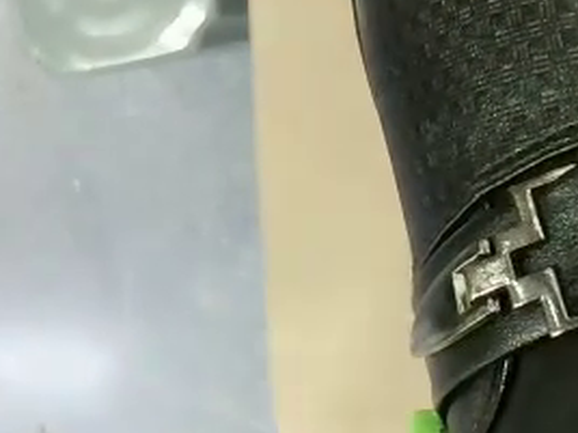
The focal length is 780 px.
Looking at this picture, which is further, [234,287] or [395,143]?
[234,287]

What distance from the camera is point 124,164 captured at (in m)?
1.423

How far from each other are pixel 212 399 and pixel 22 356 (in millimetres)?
439

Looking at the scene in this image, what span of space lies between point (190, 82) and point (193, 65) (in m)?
0.032

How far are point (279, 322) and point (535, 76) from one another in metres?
0.330

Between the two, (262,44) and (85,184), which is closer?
(262,44)

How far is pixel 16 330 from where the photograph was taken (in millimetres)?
1619

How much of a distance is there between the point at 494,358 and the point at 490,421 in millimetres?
10

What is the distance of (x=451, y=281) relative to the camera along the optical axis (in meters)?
0.122

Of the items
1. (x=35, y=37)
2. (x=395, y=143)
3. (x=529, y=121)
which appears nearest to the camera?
(x=529, y=121)

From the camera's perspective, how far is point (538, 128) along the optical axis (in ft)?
0.369

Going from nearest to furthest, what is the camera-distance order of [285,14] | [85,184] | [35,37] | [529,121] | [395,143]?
[529,121] → [395,143] → [285,14] → [35,37] → [85,184]

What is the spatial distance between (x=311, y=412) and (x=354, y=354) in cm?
4.9

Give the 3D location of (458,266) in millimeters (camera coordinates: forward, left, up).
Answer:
(122, -27, -8)

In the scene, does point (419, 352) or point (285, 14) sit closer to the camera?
point (419, 352)

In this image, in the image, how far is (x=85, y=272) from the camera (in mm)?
1528

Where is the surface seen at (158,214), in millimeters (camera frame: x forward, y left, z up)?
(1448, 243, 5)

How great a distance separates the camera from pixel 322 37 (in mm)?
369

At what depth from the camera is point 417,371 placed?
427 mm

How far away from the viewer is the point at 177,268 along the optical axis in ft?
4.876

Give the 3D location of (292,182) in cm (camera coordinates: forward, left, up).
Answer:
(40.0, -0.2, 1.8)

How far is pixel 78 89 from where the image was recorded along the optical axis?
4.532 ft
